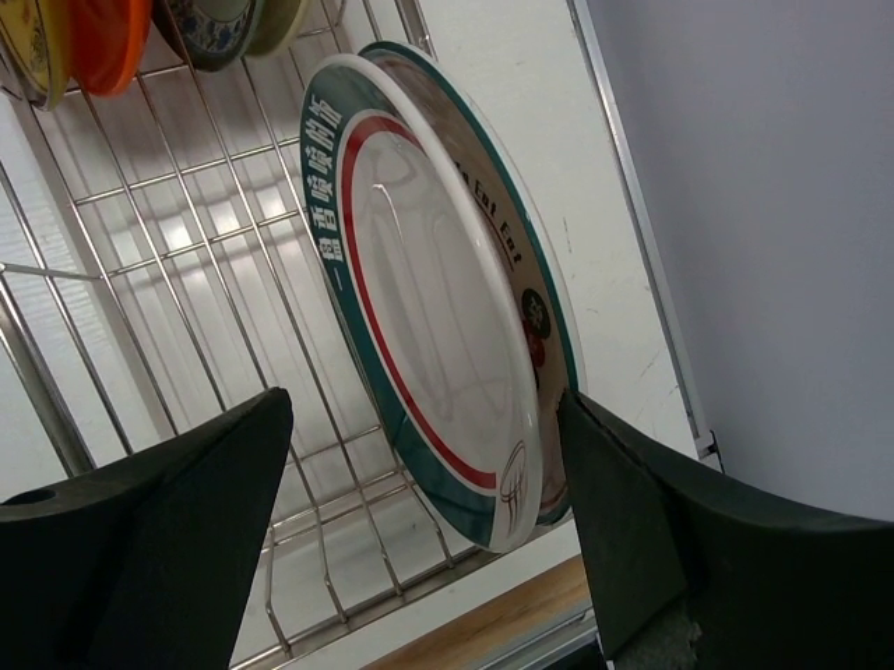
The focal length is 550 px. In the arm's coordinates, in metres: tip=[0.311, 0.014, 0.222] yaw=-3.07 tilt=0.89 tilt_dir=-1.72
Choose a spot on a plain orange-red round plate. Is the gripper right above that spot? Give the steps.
Plain orange-red round plate: at (109, 28)
Spot straight below the gripper: (361, 364)
Error right in the image ≈ -0.106 m
Error up in the image ≈ 0.138 m
Image right, in the arm's axes = (cos(yaw), sin(yaw)) = (cos(-3.07), sin(-3.07)) = (-0.997, -0.072)
Image up, in the arm's axes = (-sin(yaw), cos(yaw)) = (0.072, -0.997)
Move = error right * image right + error up * image up = -0.106 * (-0.997, -0.072) + 0.138 * (0.072, -0.997) = (0.116, -0.130) m
Goal = tip + move = (0.311, 0.014) + (0.116, -0.130) = (0.427, -0.116) m
Distance to move = sqrt(0.116^2 + (-0.130)^2) = 0.174 m
Lined up (within 0.02 m)? 0.174 >= 0.02, so no
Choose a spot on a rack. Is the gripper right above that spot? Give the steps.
Rack: at (162, 282)
Spot straight below the gripper: (361, 364)
Error right in the image ≈ -0.111 m
Error up in the image ≈ 0.047 m
Image right, in the arm's axes = (cos(yaw), sin(yaw)) = (cos(-3.07), sin(-3.07)) = (-0.997, -0.072)
Image up, in the arm's axes = (-sin(yaw), cos(yaw)) = (0.072, -0.997)
Move = error right * image right + error up * image up = -0.111 * (-0.997, -0.072) + 0.047 * (0.072, -0.997) = (0.114, -0.039) m
Goal = tip + move = (0.311, 0.014) + (0.114, -0.039) = (0.425, -0.025) m
Distance to move = sqrt(0.114^2 + (-0.039)^2) = 0.120 m
Lined up (within 0.02 m)? 0.120 >= 0.02, so no
